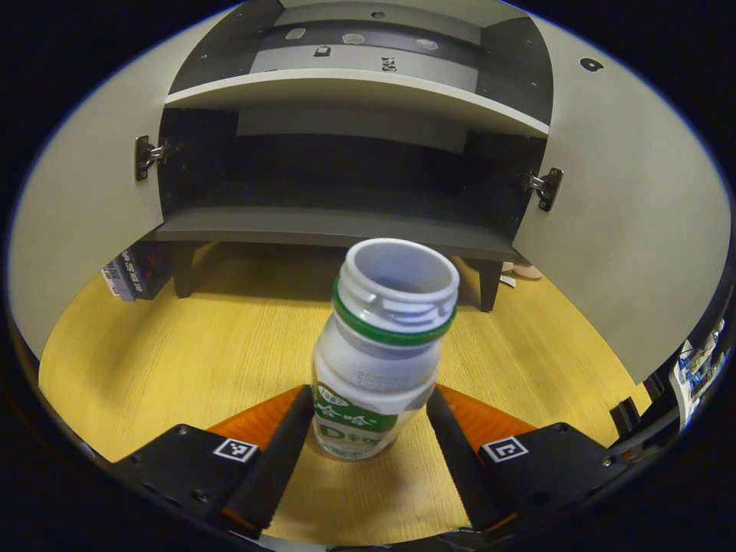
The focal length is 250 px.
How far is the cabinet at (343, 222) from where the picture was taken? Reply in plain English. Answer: Depth: 10.9 inches.
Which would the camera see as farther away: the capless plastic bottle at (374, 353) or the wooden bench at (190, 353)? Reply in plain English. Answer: The wooden bench sits farther back.
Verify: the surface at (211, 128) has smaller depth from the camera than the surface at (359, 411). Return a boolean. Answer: false
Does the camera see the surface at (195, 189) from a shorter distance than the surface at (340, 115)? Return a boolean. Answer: true
